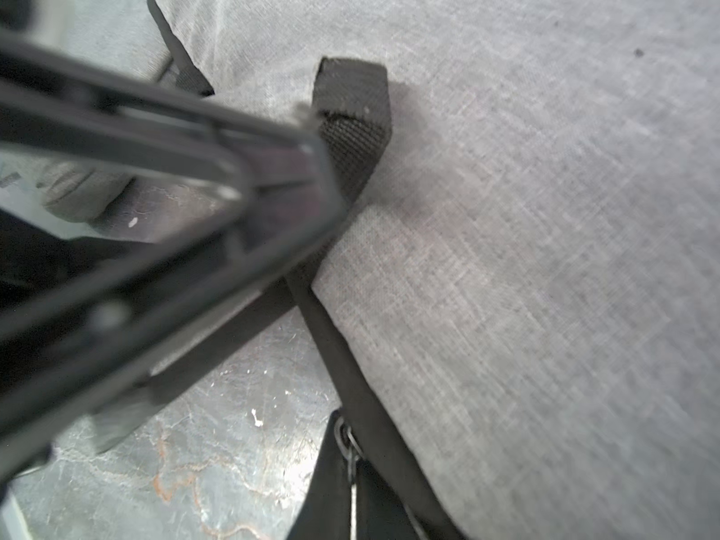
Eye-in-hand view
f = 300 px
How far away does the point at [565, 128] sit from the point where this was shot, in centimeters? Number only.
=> 7.4
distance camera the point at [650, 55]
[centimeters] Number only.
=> 7.6
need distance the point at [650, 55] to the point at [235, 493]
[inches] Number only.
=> 7.8
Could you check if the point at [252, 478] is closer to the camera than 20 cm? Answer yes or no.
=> Yes
